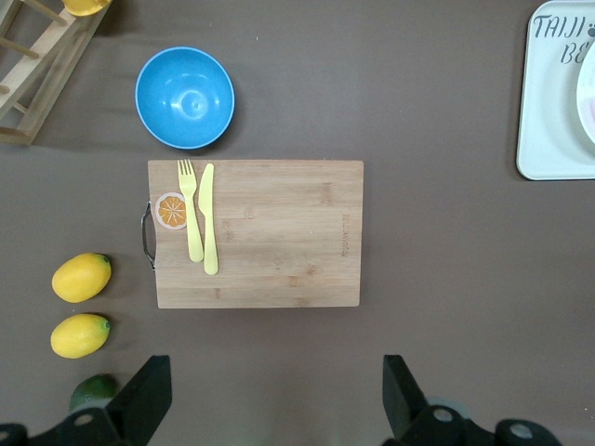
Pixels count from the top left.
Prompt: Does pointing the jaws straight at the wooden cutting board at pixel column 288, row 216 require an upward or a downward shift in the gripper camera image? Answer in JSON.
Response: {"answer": "up"}

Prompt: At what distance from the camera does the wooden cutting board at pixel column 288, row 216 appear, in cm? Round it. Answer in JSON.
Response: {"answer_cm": 56}

